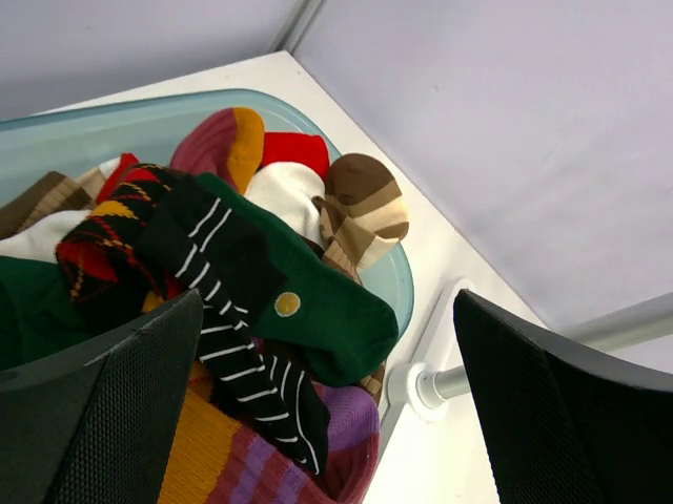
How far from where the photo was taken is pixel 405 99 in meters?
0.588

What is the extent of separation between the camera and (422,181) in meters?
0.636

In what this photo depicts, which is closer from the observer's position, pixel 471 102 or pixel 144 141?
pixel 144 141

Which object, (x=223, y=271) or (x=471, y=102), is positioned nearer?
(x=223, y=271)

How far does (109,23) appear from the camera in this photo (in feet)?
1.155

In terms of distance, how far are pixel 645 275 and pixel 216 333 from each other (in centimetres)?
60.3

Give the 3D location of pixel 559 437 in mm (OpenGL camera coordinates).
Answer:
(45, -37, -83)

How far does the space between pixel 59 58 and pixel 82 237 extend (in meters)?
0.260

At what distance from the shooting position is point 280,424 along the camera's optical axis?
195 millimetres

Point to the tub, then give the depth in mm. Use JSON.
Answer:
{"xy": [105, 124], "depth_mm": 259}

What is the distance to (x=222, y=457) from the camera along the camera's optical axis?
0.628ft

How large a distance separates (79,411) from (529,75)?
57.1 centimetres

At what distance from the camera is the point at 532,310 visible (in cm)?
63.4

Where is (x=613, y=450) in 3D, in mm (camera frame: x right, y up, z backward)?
(45, -32, -67)

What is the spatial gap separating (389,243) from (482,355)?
234 mm

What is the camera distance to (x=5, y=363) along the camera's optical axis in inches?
6.51

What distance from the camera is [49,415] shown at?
69mm

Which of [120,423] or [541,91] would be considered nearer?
[120,423]
